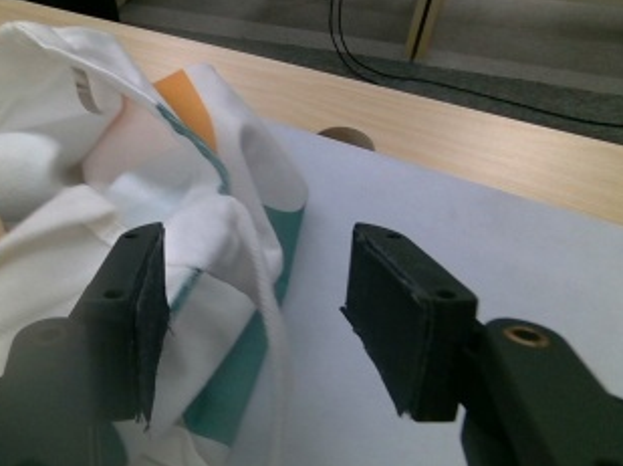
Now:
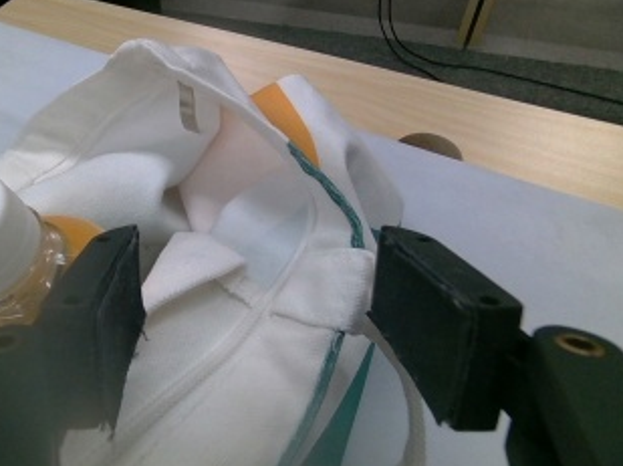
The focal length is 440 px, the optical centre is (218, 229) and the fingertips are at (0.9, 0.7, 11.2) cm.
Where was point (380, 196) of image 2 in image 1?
[280, 178]
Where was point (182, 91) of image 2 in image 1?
[75, 74]
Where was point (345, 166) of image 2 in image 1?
[239, 145]
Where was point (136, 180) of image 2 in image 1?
[24, 155]
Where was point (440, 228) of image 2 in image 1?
[348, 212]
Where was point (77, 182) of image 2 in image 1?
out of view
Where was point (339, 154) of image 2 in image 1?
[234, 134]
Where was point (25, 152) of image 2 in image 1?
out of view
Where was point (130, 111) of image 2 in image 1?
[31, 95]
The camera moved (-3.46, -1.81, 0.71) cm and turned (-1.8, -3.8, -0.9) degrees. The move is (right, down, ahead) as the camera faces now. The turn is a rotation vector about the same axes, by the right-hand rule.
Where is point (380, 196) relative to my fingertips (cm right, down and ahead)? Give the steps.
In image 1: (280, 178)
Lens distortion: small
With the camera's turn undone = (280, 178) rotated by (1.8, 3.8, 0.9) degrees = (311, 164)
Parallax in x = 311 - 380 = -69 px
Pixels from centre = 311 - 218 = 93 px
Depth = (focal length · move right - pixels from centre · move ahead) / parallax = (440 · (-3.46) - 93 · 0.71) / (-69) = (-1522.4 - 66.03) / (-69) = -1588.43 / (-69) = 23.0 cm
Right of the camera = (x - centre x) · depth / focal length = (380 - 218) · 23.0 / 440 = 8.5 cm
Down from the camera = (y - centre y) · depth / focal length = (196 - 229) · 23.0 / 440 = -1.7 cm
Offset = (right, down, depth) - fingertips = (8.5, -1.7, 23.0) - (0.9, 0.7, 11.2) = (7.6, -2.4, 11.8) cm
Between the fingers? no
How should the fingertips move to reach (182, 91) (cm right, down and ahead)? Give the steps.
In image 1: (75, 74)
Lens distortion: small
With the camera's turn undone = (75, 74) rotated by (1.8, 3.8, 0.9) degrees = (108, 59)
Parallax in x = 108 - 182 = -74 px
Pixels from centre = 108 - 218 = -110 px
Depth = (focal length · move right - pixels from centre · move ahead) / parallax = (440 · (-3.46) - (-110) · 0.71) / (-74) = (-1522.4 - (-78.1)) / (-74) = -1444.3 / (-74) = 19.5 cm
Right of the camera = (x - centre x) · depth / focal length = (182 - 218) · 19.5 / 440 = -1.6 cm
Down from the camera = (y - centre y) · depth / focal length = (91 - 229) · 19.5 / 440 = -6.1 cm
Offset = (right, down, depth) - fingertips = (-1.6, -6.1, 19.5) - (0.9, 0.7, 11.2) = (-2.5, -6.8, 8.3) cm
Between the fingers? no
